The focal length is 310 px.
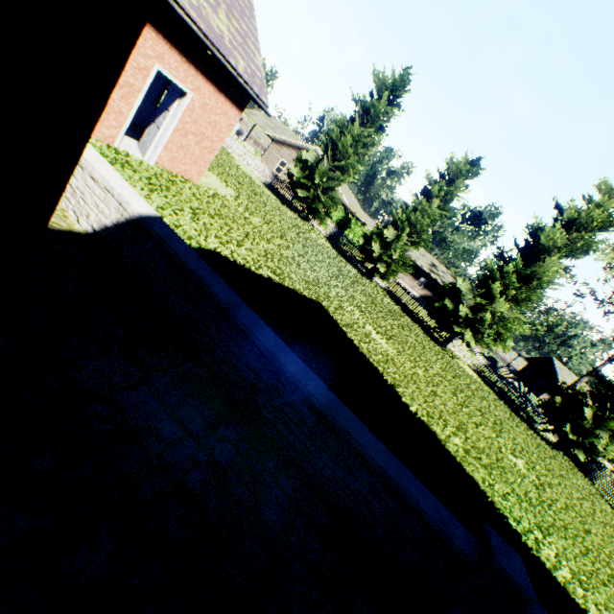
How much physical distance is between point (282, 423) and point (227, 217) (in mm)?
7661

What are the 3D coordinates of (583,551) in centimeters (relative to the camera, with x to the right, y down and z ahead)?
(713, 629, 791)

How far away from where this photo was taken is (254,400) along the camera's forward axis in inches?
136

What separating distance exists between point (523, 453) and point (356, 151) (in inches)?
804

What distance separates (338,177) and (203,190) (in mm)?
14998

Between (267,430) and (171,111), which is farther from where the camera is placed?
(171,111)

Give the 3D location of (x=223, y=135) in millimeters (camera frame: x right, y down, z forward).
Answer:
(-2713, -5535, 9922)

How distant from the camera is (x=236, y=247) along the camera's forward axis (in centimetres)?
778

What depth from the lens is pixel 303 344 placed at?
5980 millimetres

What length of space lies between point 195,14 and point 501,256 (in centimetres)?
2097

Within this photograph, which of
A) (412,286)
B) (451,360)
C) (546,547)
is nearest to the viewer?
(546,547)

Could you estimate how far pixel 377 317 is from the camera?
44.9 ft

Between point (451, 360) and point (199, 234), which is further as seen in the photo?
point (451, 360)

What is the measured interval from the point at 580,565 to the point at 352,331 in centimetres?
745

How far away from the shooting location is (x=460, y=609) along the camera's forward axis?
2.90 metres

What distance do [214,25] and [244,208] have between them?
5.63m

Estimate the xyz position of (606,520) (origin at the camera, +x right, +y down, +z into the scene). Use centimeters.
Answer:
(1309, 932, 1341)

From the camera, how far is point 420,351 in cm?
1436

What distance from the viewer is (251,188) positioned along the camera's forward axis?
18.5 meters

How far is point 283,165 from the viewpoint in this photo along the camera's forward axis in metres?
38.5

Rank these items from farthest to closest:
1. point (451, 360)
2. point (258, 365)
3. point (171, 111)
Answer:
1. point (451, 360)
2. point (171, 111)
3. point (258, 365)

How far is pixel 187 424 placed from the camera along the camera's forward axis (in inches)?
112
